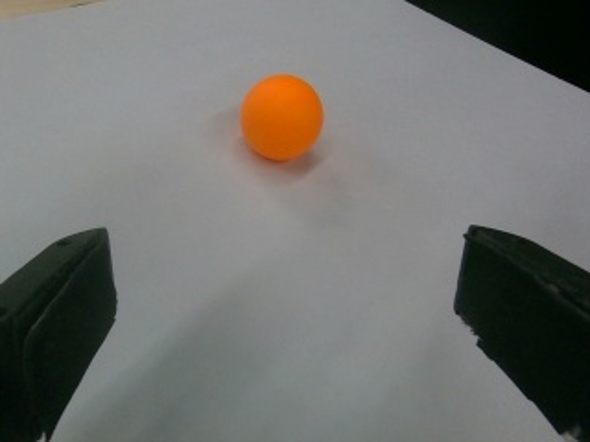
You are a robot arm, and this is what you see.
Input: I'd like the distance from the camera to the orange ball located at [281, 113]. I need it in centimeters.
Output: 17.8 cm
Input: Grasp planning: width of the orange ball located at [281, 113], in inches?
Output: 1.4 in
